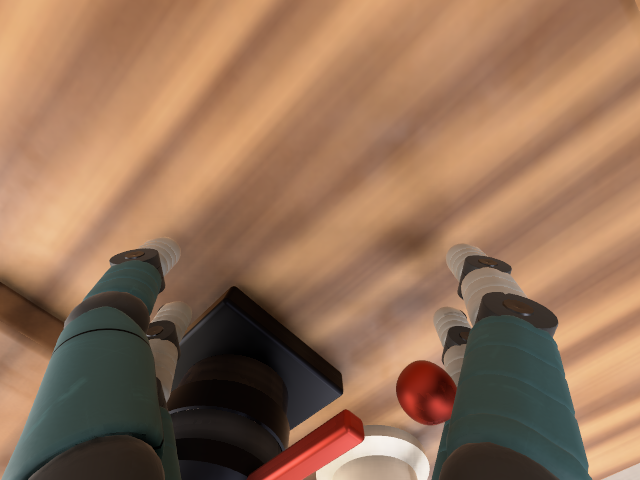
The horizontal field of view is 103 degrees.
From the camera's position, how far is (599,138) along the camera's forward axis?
5.06 inches

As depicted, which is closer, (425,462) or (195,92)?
(195,92)

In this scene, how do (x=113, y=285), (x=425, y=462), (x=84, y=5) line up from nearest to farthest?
1. (x=113, y=285)
2. (x=84, y=5)
3. (x=425, y=462)

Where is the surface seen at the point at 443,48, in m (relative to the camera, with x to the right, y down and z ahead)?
(0.056, -0.087, 0.116)

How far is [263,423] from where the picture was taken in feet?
0.397

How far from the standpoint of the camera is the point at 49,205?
140mm

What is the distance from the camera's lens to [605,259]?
0.151 m

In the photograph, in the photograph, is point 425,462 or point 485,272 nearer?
point 485,272

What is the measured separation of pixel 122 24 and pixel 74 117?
1.97 inches

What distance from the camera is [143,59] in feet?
0.384

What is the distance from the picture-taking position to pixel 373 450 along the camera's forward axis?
0.191 meters

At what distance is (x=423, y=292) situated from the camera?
15.9 centimetres

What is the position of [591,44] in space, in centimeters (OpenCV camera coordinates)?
(12.3, -8.8, 11.5)

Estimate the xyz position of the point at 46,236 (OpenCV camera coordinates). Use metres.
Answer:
(-0.157, -0.002, 0.146)

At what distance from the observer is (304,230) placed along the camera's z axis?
0.476 ft

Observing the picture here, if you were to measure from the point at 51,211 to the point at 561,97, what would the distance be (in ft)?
0.887

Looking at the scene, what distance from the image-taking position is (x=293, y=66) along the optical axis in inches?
4.64

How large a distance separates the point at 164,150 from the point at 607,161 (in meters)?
0.229

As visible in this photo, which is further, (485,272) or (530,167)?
(530,167)

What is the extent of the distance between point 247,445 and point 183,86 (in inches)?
6.59

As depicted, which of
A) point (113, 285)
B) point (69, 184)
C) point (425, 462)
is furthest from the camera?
point (425, 462)

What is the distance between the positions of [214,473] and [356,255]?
115 millimetres

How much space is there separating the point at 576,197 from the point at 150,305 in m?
0.208
